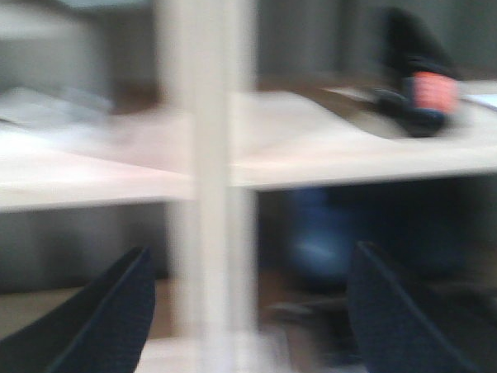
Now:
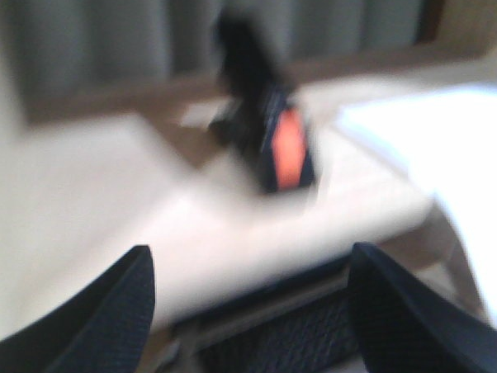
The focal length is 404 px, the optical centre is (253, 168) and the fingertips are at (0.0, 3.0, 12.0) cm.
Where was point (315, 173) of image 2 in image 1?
[459, 123]
